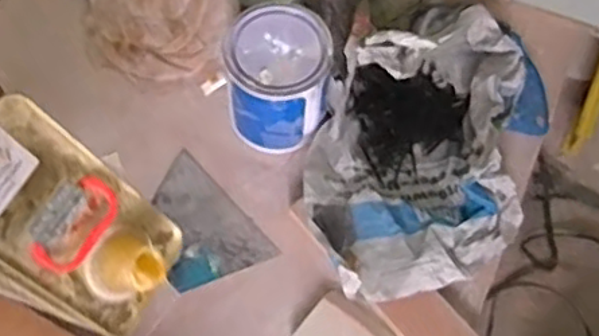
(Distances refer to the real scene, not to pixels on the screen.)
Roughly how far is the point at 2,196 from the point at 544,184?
747mm

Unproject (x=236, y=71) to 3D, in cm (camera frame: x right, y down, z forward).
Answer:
(-5.8, -8.8, 70.5)

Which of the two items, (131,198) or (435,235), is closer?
(131,198)

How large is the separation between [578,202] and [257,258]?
1.541ft

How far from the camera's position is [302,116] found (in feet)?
2.439

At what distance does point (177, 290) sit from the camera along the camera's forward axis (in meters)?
0.735

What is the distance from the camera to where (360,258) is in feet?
2.338

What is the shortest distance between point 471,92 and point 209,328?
0.350m

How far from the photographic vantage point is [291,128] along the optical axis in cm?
75.0

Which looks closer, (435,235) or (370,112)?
(435,235)

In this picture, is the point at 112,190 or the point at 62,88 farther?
the point at 62,88

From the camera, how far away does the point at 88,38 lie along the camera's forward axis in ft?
2.760

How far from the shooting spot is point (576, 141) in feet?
3.284

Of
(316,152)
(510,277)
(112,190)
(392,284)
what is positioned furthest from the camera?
(510,277)

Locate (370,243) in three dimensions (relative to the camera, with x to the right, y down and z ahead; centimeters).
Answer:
(6.7, 7.1, 72.3)

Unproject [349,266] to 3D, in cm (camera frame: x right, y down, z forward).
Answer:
(4.4, 8.9, 69.1)

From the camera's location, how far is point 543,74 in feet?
2.855

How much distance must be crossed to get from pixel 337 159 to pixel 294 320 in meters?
0.167

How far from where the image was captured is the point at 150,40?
2.683 feet

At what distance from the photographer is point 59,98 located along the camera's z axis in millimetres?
822

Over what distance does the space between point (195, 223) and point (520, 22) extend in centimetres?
42.8

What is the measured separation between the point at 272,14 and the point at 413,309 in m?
0.305

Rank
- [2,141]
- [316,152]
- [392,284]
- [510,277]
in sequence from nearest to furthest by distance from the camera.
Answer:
1. [2,141]
2. [392,284]
3. [316,152]
4. [510,277]
